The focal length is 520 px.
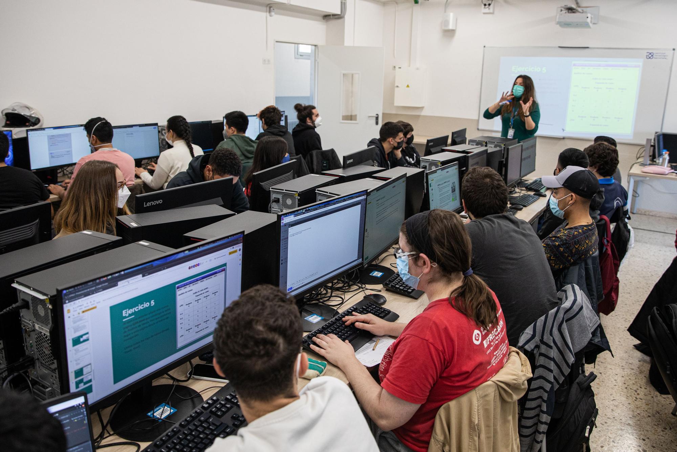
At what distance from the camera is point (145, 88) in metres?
5.30

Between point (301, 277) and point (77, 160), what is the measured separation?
351 centimetres

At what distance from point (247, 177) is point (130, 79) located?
8.08 ft

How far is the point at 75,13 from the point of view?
4.61 m

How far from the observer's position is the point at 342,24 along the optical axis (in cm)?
739

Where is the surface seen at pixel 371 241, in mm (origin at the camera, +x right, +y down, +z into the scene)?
(156, 74, 2471)

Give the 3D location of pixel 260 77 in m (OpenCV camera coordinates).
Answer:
(-0.98, -1.87, 6.58)

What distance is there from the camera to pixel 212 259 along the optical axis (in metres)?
1.49

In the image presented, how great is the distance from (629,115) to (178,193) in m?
6.56

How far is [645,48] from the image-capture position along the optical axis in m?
6.53

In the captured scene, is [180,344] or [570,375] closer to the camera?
[180,344]

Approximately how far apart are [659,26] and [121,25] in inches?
245

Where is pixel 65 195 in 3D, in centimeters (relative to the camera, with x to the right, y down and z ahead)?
(-126, -14, 242)

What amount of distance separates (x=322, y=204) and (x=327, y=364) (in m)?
0.60

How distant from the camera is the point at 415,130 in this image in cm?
835

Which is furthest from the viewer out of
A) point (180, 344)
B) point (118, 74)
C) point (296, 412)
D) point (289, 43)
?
point (289, 43)

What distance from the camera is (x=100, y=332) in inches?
49.1

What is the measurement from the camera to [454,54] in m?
7.75

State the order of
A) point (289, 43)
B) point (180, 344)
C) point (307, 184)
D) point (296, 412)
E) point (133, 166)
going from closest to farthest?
point (296, 412) < point (180, 344) < point (307, 184) < point (133, 166) < point (289, 43)

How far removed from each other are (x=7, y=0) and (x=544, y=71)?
6239 millimetres

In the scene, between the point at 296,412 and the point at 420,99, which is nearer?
the point at 296,412

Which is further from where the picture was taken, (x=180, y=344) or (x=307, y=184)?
(x=307, y=184)

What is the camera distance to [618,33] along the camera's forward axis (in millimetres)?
6633
